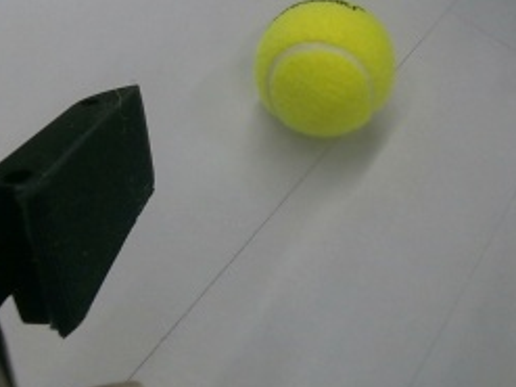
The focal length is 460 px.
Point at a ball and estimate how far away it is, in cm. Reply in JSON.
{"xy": [324, 65], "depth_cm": 19.2}
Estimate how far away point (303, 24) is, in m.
0.195
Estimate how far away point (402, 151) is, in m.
0.243
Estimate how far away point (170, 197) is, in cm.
21.4
